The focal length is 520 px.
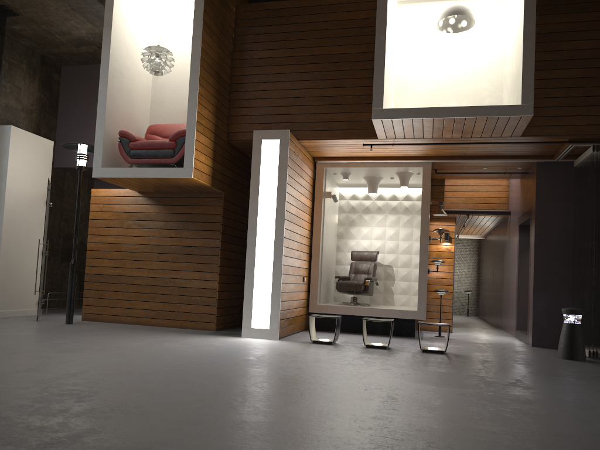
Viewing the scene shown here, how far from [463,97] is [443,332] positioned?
4.50 m

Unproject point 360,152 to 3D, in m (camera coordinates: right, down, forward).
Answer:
(1.00, -1.65, 8.65)

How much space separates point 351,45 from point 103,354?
5764 millimetres

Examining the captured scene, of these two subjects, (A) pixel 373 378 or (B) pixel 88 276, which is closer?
(A) pixel 373 378

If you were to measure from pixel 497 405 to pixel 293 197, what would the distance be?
15.8 ft

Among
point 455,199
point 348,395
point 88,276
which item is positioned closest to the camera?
point 348,395

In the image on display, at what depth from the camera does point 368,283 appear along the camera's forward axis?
960 centimetres

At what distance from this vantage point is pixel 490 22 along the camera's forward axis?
832 centimetres

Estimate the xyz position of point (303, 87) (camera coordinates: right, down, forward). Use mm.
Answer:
(60, -2579, 8164)

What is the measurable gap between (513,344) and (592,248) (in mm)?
2150

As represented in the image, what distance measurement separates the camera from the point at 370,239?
10698 mm

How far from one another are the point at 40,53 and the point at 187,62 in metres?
3.63

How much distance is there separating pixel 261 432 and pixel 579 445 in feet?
6.01

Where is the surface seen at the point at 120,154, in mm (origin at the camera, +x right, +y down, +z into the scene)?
(-2788, -1499, 8056)

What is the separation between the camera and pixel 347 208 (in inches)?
427

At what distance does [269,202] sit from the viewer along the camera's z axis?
7.66 m

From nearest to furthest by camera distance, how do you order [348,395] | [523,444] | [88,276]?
1. [523,444]
2. [348,395]
3. [88,276]

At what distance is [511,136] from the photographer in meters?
7.37

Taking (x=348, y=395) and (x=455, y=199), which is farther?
(x=455, y=199)

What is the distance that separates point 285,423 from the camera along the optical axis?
314 centimetres

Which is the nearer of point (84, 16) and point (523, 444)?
point (523, 444)

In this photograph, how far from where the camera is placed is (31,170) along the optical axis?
9.12 metres

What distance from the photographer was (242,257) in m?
9.32
